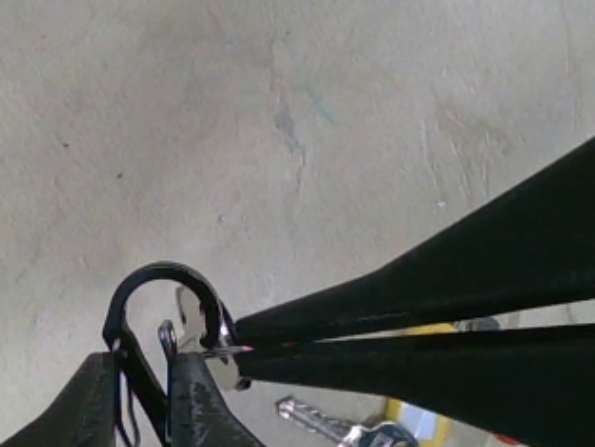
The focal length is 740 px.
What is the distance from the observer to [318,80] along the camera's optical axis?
241 millimetres

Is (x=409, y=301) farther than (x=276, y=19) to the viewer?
No

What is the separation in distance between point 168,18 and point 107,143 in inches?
1.65

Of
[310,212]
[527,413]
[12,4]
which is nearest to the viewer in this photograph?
[527,413]

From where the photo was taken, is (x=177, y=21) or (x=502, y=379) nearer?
(x=502, y=379)

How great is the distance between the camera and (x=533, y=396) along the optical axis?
3.87 inches

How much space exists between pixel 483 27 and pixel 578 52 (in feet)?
0.142

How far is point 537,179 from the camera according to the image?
9.7cm

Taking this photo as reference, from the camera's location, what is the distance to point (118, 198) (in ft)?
0.698

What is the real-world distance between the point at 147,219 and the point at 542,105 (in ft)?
0.501

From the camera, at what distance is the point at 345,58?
0.805 feet

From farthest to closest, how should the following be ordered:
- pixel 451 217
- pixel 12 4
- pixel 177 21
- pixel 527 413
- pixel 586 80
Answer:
1. pixel 586 80
2. pixel 451 217
3. pixel 177 21
4. pixel 12 4
5. pixel 527 413

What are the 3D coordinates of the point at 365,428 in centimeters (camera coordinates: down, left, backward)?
(6.8, -2.2, -24.9)

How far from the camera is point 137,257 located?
0.216 m

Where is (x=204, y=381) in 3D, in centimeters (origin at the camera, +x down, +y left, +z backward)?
(2.6, 1.6, -12.1)

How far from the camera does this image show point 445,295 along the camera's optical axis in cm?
10.8

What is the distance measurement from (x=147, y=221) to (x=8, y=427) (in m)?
0.072

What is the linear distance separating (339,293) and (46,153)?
0.115m

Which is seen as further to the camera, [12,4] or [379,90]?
[379,90]

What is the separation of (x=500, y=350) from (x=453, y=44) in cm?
18.2

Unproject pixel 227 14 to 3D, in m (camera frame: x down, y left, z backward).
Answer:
(-0.064, 0.022, -0.227)

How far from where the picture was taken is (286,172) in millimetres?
237

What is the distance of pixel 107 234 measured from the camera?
211 millimetres
